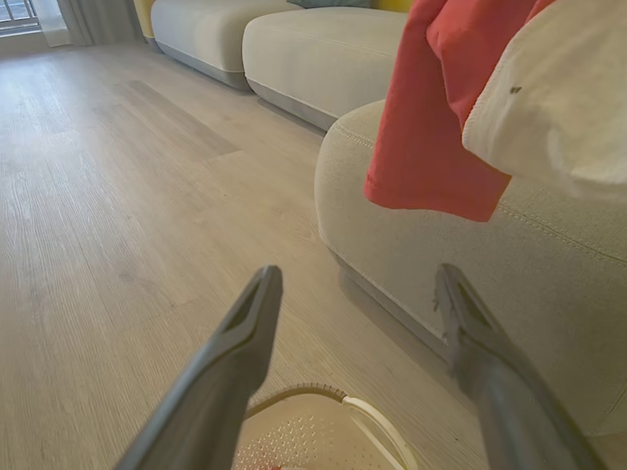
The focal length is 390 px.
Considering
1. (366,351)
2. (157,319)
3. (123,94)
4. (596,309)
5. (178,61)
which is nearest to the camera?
(596,309)

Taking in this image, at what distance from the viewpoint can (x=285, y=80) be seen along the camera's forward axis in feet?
4.834

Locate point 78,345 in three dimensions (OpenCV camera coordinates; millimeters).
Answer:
(-410, 194, 744)

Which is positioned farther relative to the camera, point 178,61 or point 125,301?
point 178,61

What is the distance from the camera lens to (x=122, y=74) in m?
2.319

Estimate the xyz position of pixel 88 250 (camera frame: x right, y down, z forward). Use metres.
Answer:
(-0.515, 0.037, 0.974)

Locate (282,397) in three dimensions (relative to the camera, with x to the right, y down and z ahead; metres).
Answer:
(-0.034, 0.180, 0.442)

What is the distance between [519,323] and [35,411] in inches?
27.97

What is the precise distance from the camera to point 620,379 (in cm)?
34.4

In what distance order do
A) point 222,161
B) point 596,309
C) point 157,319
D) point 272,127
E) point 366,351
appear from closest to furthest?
point 596,309 < point 366,351 < point 157,319 < point 222,161 < point 272,127

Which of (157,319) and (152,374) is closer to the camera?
(152,374)

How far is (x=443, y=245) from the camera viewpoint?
0.460 metres

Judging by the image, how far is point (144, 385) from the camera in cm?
66.2

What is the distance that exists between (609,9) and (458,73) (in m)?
0.069

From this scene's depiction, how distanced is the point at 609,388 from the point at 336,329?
440 millimetres

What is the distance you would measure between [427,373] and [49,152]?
1.485 metres

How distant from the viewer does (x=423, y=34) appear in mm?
213

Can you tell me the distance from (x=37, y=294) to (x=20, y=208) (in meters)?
0.425

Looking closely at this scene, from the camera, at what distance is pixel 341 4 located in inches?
65.99

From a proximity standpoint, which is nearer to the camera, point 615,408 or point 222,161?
point 615,408

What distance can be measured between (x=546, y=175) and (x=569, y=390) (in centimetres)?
33.4

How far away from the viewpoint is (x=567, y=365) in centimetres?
36.9

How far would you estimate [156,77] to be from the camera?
7.331 feet
